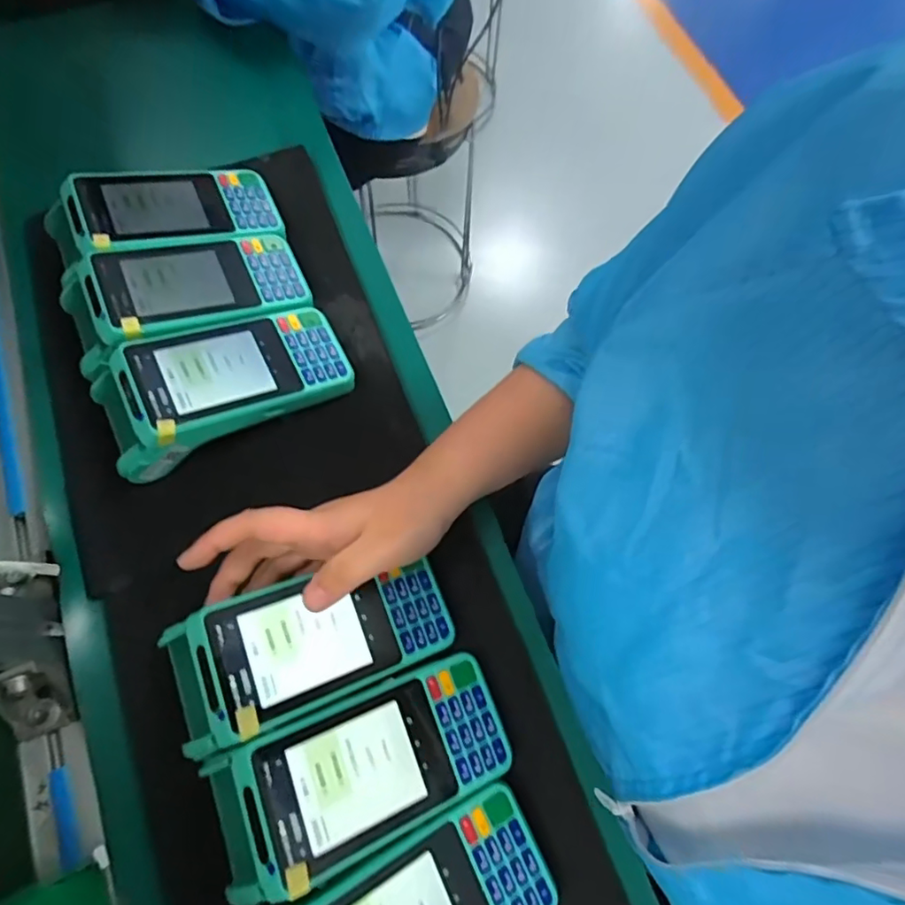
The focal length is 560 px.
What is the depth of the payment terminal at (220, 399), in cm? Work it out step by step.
Opposite edges: (109, 424), (329, 323)
Physical span: about 17.3 cm
Apparent span = sqrt((329 - 109)^2 + (424 - 323)^2) = 242 px
Depth = focal length * physical span / apparent span = 560 * 17.3 / 242 = 40.0 cm
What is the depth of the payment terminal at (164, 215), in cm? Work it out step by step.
Opposite edges: (44, 223), (269, 193)
Physical span: about 17.8 cm
Apparent span = sqrt((269 - 44)^2 + (223 - 193)^2) = 227 px
Depth = focal length * physical span / apparent span = 560 * 17.8 / 227 = 43.9 cm
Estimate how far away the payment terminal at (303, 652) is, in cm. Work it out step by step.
Opposite edges: (179, 694), (435, 581)
Physical span: about 17.3 cm
Apparent span = sqrt((435 - 179)^2 + (694 - 581)^2) = 280 px
Depth = focal length * physical span / apparent span = 560 * 17.3 / 280 = 34.6 cm
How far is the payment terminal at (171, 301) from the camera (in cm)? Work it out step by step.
Opposite edges: (65, 312), (297, 260)
Physical span: about 17.7 cm
Apparent span = sqrt((297 - 65)^2 + (312 - 260)^2) = 238 px
Depth = focal length * physical span / apparent span = 560 * 17.7 / 238 = 41.6 cm
